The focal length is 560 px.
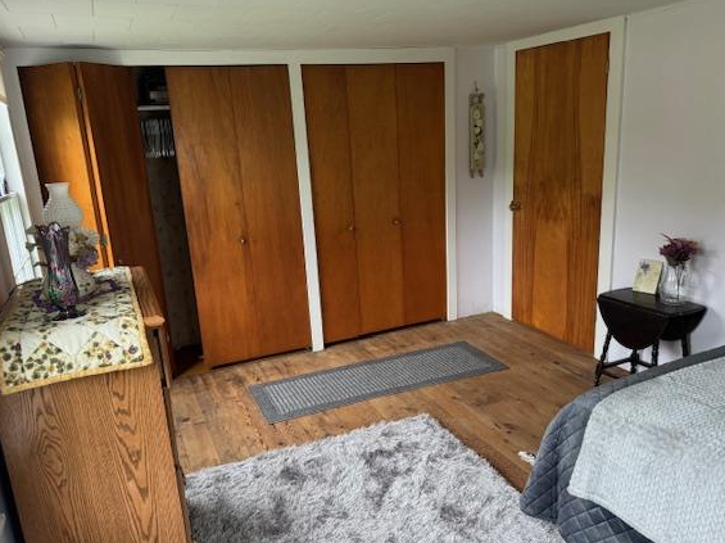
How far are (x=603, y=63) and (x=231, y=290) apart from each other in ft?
8.73

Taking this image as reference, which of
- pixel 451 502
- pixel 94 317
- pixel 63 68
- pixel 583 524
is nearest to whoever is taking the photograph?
pixel 94 317

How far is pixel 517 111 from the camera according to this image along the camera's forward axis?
3.99m

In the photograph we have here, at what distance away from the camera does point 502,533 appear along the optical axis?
204 cm

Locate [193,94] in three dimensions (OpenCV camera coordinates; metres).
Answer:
(-1.03, -1.07, 3.39)

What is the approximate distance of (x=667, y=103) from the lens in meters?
2.94

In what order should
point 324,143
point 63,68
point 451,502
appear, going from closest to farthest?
point 451,502 → point 63,68 → point 324,143

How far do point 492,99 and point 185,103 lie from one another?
220cm

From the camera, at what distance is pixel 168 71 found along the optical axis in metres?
3.31

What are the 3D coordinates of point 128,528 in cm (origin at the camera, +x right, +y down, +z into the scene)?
(-67, 73, 157)

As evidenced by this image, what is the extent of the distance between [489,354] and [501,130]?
1.68 metres

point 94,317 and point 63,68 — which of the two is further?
point 63,68

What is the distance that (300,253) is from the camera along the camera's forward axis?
151 inches

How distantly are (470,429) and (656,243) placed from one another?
4.86 feet

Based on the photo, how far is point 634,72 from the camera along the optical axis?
3.09 m

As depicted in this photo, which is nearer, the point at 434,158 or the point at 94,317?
the point at 94,317

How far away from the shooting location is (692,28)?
2.76 m

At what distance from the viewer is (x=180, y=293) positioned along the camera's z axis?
398cm

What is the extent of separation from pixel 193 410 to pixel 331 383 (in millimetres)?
830

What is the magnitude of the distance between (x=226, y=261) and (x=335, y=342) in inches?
39.8

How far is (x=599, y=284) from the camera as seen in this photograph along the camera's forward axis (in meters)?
3.50

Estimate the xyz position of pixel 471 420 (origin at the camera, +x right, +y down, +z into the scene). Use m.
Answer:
(0.57, 0.78, 2.90)

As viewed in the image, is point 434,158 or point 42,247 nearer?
point 42,247
